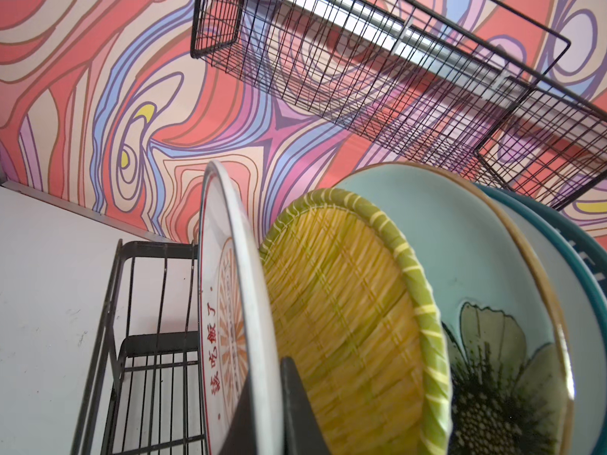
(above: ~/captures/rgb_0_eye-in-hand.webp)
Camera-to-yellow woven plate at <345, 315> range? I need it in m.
0.138
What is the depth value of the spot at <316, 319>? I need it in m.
0.158
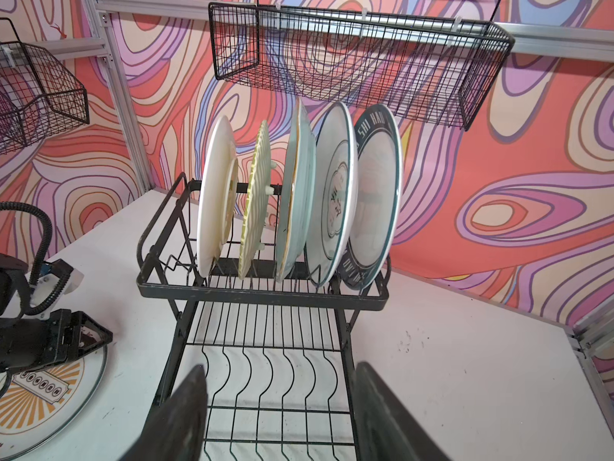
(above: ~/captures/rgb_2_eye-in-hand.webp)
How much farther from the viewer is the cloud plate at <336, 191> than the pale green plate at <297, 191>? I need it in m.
0.101
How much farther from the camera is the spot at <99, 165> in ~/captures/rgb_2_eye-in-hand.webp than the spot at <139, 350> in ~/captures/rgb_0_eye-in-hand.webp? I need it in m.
0.356
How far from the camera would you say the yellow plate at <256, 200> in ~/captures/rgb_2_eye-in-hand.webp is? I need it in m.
0.236
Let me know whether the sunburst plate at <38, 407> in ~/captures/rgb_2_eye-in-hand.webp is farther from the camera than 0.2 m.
Yes.
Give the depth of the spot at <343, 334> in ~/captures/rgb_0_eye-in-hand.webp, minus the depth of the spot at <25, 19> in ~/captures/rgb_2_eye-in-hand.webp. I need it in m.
-0.308
